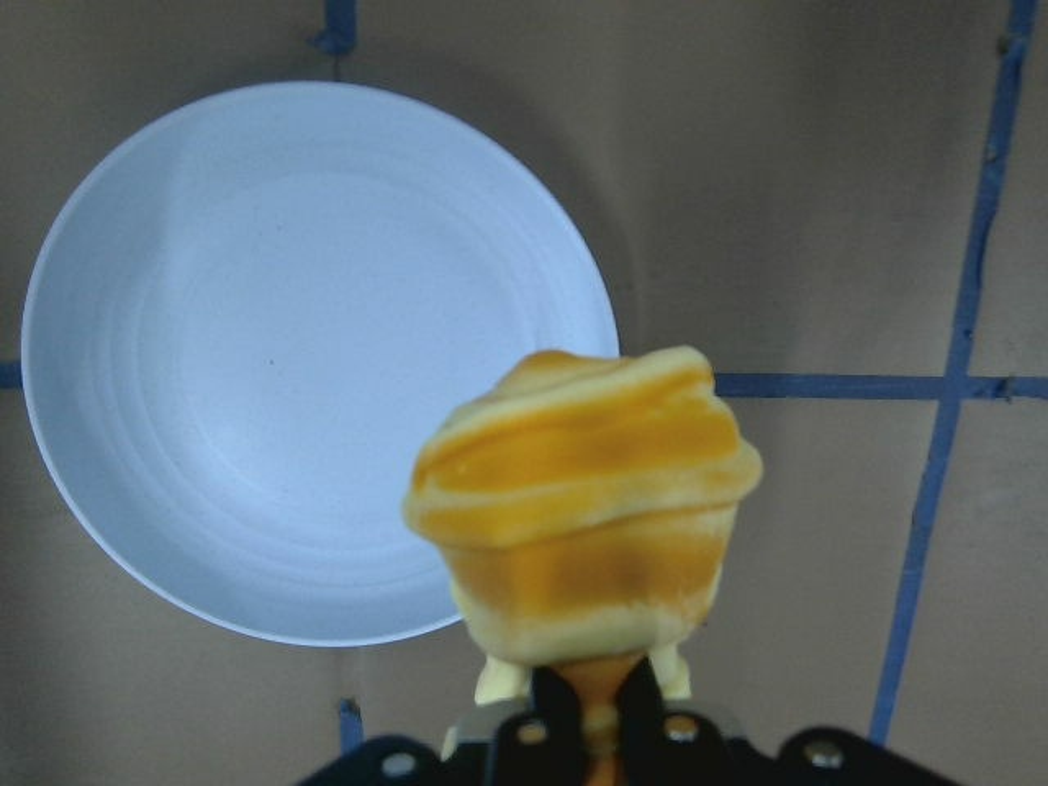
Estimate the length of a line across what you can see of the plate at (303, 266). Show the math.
Real size ≈ 19.6 cm
Edges: (153, 590), (440, 111)
Size in the image = √((440 − 153)² + (590 − 111)²) = 558 px
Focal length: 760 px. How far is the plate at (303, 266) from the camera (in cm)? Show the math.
Distance = focal length × real size ÷ size in the image = 760 × 19.6 ÷ 558 = 26.7 cm
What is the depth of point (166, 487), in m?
0.283
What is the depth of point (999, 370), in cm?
31.6
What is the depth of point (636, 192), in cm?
28.0
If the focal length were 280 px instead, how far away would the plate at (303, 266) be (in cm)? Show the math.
Distance = focal length × real size ÷ size in the image = 280 × 19.6 ÷ 558 = 9.8 cm
